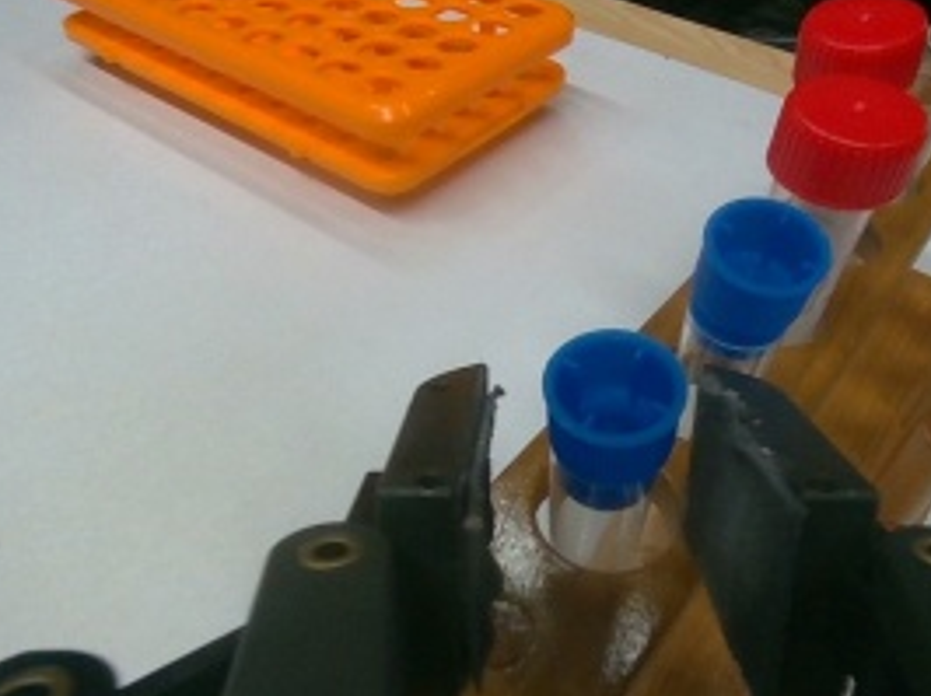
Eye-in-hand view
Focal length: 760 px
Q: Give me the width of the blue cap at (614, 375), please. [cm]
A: Approx. 1.2 cm.
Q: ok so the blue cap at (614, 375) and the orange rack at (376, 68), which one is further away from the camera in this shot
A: The orange rack.
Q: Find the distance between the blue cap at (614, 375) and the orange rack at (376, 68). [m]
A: Approx. 0.258 m.
